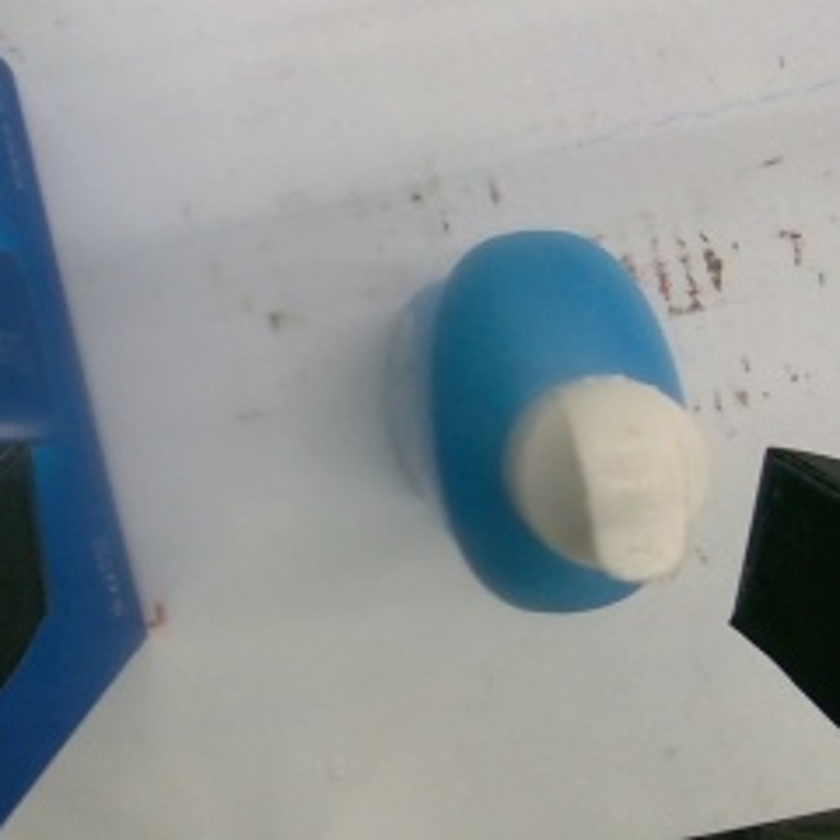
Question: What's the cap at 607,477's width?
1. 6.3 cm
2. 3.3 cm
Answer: 2

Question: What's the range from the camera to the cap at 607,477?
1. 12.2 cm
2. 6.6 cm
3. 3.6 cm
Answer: 1

